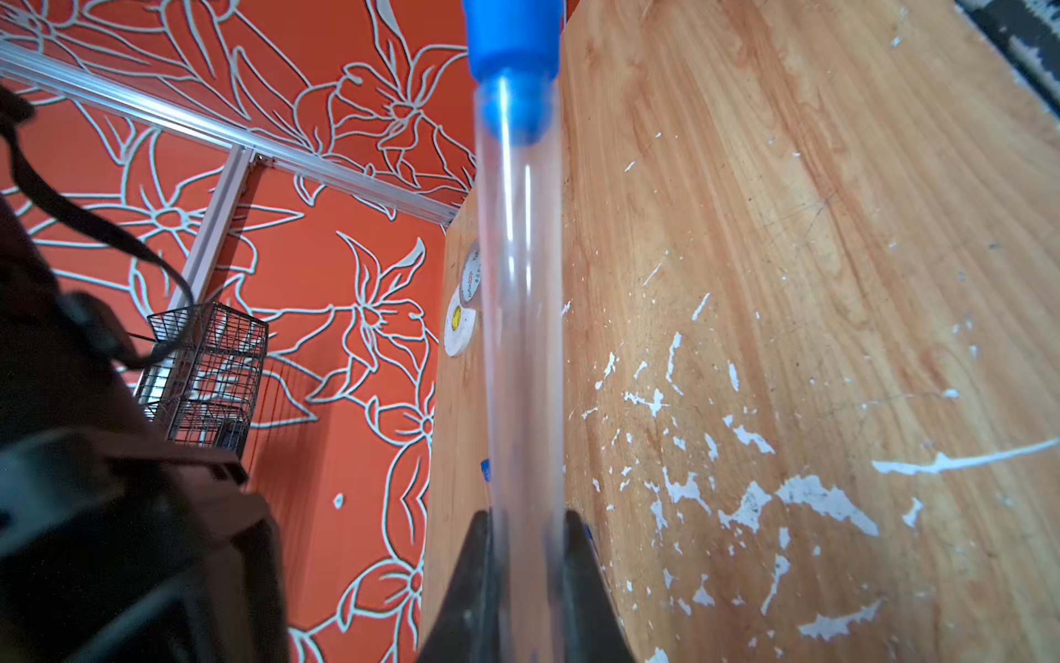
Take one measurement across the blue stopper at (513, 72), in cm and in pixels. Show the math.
Actual size ≈ 1.4 cm
Opposite edges: (471, 72), (558, 72)
Size in pixels = 558 − 471 = 87 px
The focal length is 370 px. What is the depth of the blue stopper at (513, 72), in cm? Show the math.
Distance = focal length × actual size / size in pixels = 370 × 1.4 / 87 = 6.0 cm
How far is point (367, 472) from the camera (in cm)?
62.8
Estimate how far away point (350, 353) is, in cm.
68.2
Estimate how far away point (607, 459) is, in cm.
28.4
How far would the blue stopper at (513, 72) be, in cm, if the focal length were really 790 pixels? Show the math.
Distance = focal length × actual size / size in pixels = 790 × 1.4 / 87 = 12.7 cm
